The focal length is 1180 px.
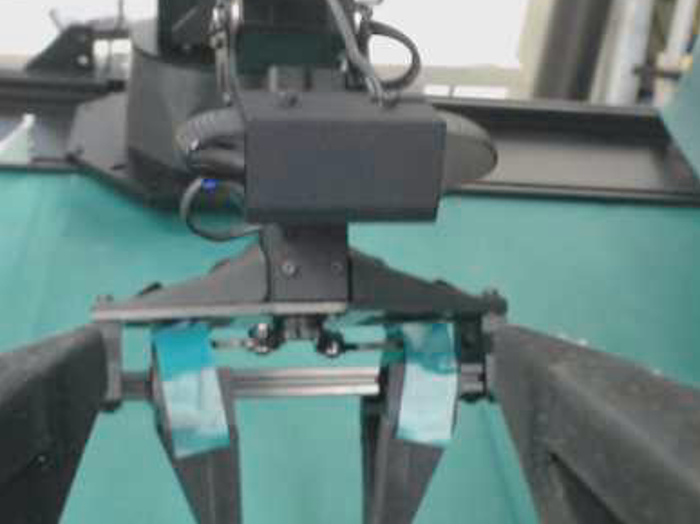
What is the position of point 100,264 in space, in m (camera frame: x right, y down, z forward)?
(-0.149, 0.002, 0.699)

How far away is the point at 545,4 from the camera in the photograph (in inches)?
117.29

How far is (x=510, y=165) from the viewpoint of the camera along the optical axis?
0.901m

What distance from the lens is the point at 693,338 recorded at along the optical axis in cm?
71.9

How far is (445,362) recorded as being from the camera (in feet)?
1.026

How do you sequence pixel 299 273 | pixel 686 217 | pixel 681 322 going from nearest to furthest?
pixel 299 273, pixel 681 322, pixel 686 217

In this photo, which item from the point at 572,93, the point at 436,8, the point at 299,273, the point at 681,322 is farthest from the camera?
the point at 572,93

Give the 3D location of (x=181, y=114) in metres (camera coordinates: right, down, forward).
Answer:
(-0.109, -0.095, 0.762)

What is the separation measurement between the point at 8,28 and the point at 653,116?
641 mm

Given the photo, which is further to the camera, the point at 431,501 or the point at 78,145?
the point at 78,145

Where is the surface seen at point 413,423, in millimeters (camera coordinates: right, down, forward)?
(17, 43, 312)

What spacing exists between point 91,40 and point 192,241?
11.64 inches

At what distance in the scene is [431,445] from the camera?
1.031 feet

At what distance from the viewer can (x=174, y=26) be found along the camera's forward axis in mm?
748

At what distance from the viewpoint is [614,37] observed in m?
3.069

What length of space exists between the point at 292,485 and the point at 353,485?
2.9 cm

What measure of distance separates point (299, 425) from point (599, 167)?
43.3 centimetres

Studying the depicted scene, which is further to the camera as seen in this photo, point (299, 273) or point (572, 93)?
point (572, 93)

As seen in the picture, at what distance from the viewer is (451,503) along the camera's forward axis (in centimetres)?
54.3

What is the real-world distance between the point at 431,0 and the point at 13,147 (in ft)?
2.523

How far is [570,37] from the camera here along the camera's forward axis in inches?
116.69

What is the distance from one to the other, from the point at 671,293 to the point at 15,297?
414mm

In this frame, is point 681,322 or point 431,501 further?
point 681,322
